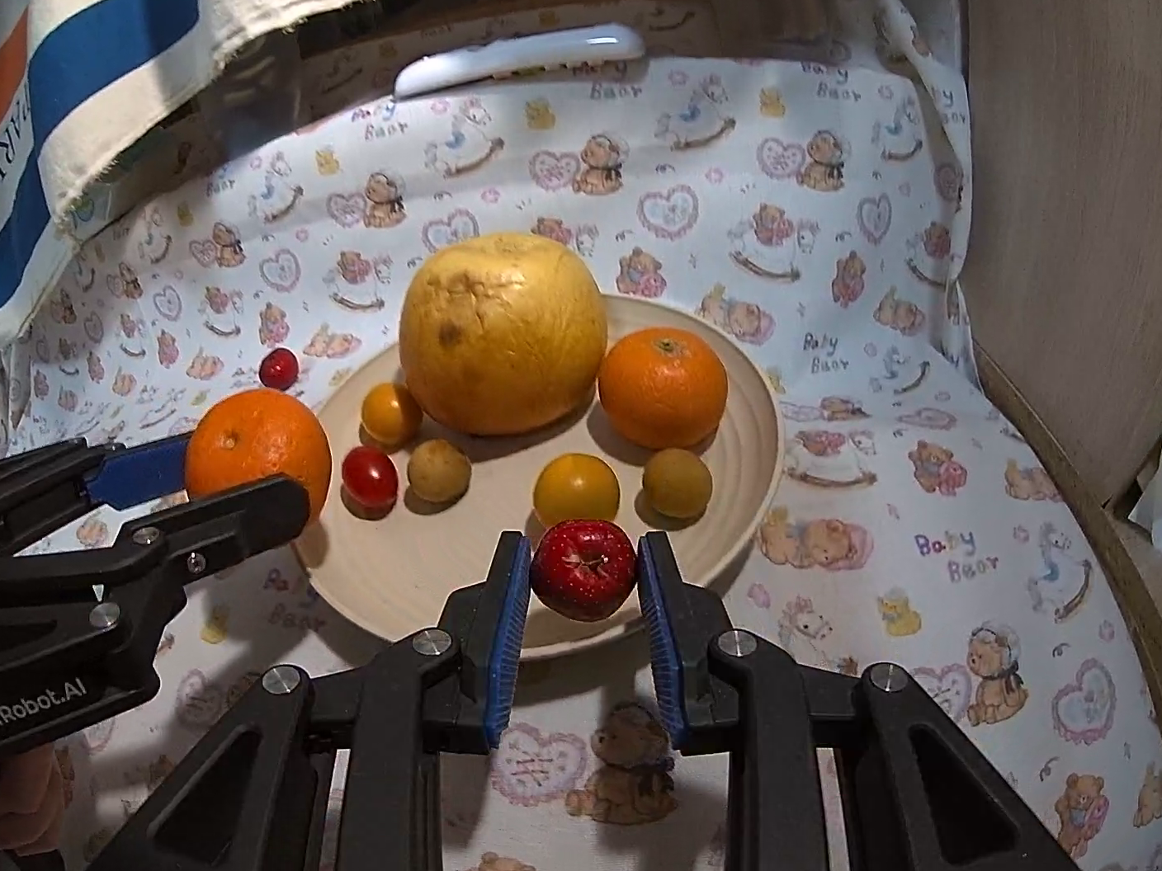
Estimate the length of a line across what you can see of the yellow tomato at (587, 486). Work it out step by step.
Actual size ≈ 2.7 cm
Edge pixels: (533, 492), (618, 483)
Size in pixels = sqrt((618 - 533)^2 + (492 - 483)^2) = 85 px
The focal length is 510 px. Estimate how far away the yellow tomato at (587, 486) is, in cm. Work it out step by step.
Distance = focal length * actual size / size in pixels = 510 * 2.7 / 85 = 16.2 cm
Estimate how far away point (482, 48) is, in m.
0.22
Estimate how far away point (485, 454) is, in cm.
20.4
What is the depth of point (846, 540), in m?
0.17
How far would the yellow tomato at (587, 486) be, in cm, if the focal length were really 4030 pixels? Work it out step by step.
Distance = focal length * actual size / size in pixels = 4030 * 2.7 / 85 = 128.0 cm
